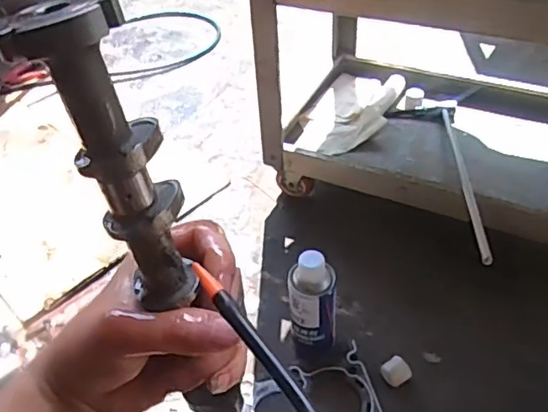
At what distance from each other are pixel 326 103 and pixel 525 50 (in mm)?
665

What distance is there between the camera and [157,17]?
5.683 feet

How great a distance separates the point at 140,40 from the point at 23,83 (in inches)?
13.98

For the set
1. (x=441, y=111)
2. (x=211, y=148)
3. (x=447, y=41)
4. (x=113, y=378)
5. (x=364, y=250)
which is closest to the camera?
(x=113, y=378)

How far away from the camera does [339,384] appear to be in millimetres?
815

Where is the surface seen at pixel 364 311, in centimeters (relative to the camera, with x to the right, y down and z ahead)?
(14.8, 17.2, 91.6)

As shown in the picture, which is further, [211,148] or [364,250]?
[211,148]

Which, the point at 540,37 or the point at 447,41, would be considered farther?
the point at 447,41

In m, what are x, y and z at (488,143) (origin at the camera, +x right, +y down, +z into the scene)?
(0.398, -0.116, 1.049)

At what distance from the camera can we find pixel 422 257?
961 mm

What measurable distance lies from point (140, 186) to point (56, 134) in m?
1.181

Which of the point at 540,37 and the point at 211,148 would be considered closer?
the point at 540,37

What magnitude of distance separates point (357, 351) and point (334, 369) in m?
0.047

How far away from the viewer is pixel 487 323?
2.840ft

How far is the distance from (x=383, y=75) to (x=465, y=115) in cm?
20.0

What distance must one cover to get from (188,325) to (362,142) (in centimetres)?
83.4

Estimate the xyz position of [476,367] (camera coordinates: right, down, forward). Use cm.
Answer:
(29.8, 23.8, 83.5)

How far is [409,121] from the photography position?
3.667 feet

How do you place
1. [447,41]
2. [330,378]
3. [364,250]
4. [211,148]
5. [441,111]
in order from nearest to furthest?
[330,378]
[364,250]
[441,111]
[211,148]
[447,41]

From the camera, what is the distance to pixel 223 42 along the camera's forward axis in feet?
5.250

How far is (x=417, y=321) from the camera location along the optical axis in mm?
896

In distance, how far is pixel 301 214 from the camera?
3.454ft

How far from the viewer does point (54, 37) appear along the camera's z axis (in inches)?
7.59
